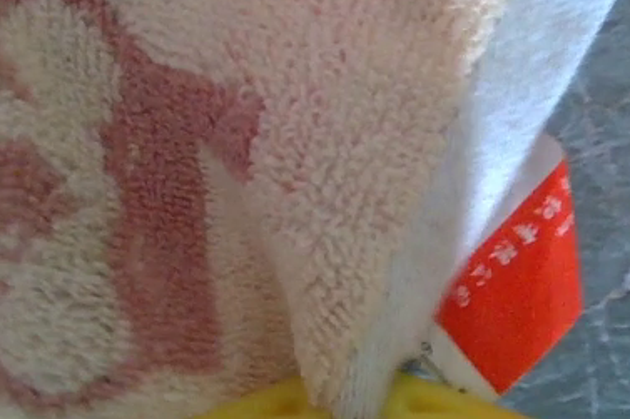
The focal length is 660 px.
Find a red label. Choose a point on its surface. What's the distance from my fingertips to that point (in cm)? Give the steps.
Where the fingertips would meet: at (357, 401), depth ~ 9.3 cm
Red label: at (515, 281), depth ~ 8.7 cm
Forward = object depth - fingertip depth = 8.7 - 9.3 = -0.6 cm
Right of the fingertips ~ 2.1 cm
Down from the fingertips ~ -1.9 cm
Total distance = sqrt(forward**2 + right**2 + down**2) = sqrt((-0.6)**2 + 2.1**2 + (-1.9)**2) = 2.9 cm
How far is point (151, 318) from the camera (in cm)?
9.4
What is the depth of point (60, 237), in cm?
9.2
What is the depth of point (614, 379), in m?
0.09
